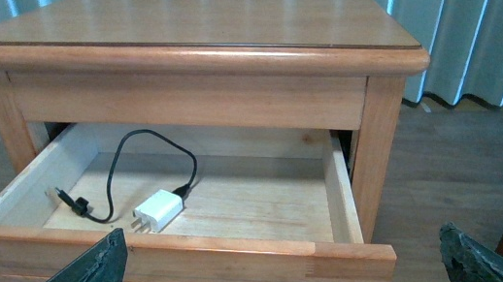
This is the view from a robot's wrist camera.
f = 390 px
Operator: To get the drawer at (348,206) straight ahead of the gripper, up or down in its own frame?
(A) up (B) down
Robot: (B) down
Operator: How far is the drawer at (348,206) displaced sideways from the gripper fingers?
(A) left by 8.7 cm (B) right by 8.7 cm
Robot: (B) right by 8.7 cm
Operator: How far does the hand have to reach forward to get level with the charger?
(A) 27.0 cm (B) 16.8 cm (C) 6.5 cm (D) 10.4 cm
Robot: (A) 27.0 cm
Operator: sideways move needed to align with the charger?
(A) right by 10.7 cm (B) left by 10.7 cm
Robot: (B) left by 10.7 cm
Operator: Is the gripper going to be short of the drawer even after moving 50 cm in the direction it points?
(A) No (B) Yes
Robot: (A) No
